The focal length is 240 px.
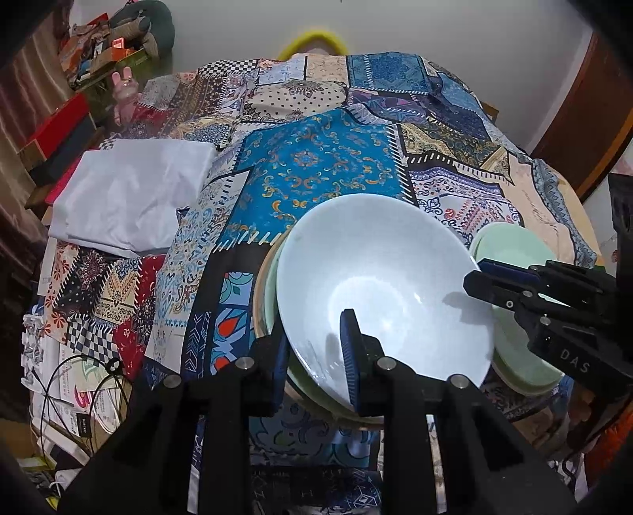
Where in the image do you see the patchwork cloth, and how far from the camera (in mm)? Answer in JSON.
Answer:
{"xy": [316, 174], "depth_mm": 264}

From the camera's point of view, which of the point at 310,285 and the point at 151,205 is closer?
the point at 310,285

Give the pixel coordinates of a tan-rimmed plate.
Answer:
(259, 288)

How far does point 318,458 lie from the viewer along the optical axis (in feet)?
0.439

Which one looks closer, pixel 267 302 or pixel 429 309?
pixel 267 302

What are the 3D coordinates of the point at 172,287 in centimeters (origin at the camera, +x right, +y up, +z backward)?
(-16.1, -3.6, -23.5)

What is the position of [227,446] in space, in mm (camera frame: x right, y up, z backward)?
(-22, -46, -43)

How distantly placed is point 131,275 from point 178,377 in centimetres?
34.7

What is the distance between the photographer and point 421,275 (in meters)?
0.161

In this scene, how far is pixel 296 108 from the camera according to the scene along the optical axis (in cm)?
46.2

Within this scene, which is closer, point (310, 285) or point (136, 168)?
point (310, 285)

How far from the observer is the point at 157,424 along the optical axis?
4.9 cm

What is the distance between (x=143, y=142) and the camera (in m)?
0.407

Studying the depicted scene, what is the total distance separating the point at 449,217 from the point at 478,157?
196 mm

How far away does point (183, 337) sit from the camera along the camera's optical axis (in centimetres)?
18.5

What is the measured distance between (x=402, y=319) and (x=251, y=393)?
0.113 meters

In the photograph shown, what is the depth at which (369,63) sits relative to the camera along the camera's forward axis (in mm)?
594

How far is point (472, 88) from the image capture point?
1201mm

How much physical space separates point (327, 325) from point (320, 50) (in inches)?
61.93
